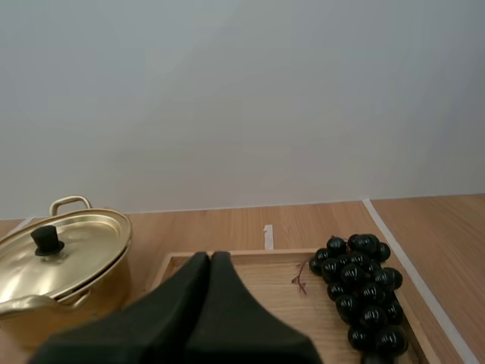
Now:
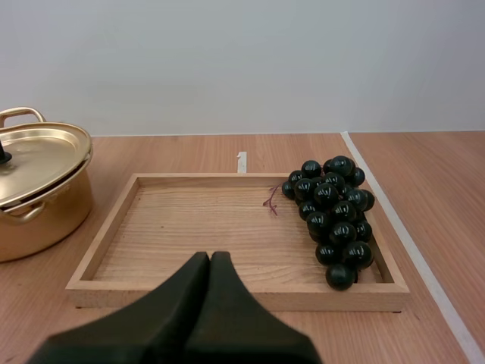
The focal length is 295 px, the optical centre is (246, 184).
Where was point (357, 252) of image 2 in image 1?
[389, 339]
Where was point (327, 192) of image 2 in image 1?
[354, 274]
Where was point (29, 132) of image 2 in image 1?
[79, 218]
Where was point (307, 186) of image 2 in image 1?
[333, 267]
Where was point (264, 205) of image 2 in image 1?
[292, 282]
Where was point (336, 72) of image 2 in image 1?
[352, 146]
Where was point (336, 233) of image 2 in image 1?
[366, 317]
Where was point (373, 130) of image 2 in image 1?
[394, 196]
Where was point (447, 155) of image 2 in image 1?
[474, 220]
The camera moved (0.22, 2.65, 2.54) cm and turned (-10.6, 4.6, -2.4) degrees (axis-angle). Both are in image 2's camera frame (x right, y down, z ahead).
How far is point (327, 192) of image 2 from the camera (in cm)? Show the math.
Match in image 1: (354, 274)
Lens distortion: small
With the camera's turn undone = (354, 274) rotated by (10.6, -4.6, 2.4) degrees = (322, 219)
Disparity in y = 219 - 192 = 27 px
Pixels from centre = 219 - 184 = 35 px
Depth = (focal length · move down - pixels from centre · move ahead) / disparity = (295 · 2.65 - 35 · 2.54) / 27 = (781.75 - 88.9) / 27 = 692.85 / 27 = 25.7 cm
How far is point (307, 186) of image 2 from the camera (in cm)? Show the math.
Match in image 1: (333, 267)
Lens distortion: small
With the camera's turn undone = (333, 267) rotated by (10.6, -4.6, 2.4) degrees = (303, 212)
Disparity in y = 212 - 186 = 26 px
Pixels from centre = 212 - 184 = 28 px
Depth = (focal length · move down - pixels from centre · move ahead) / disparity = (295 · 2.65 - 28 · 2.54) / 26 = (781.75 - 71.12) / 26 = 710.63 / 26 = 27.3 cm
